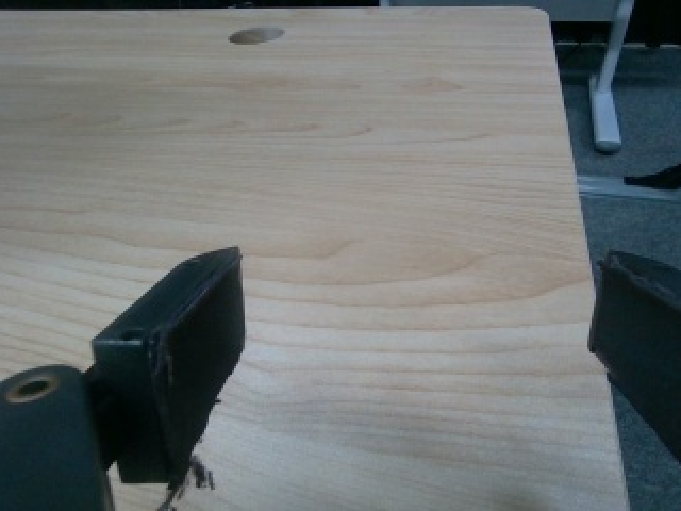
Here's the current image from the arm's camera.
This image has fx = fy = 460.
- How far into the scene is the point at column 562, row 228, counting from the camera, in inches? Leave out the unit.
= 7.3
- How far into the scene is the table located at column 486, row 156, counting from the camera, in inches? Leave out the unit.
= 9.1
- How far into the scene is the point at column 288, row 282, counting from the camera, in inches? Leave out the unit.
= 7.1
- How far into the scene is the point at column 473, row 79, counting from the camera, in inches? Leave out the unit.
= 11.9
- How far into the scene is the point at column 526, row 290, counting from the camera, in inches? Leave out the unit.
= 6.4
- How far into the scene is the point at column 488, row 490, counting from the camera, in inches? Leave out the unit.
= 4.5
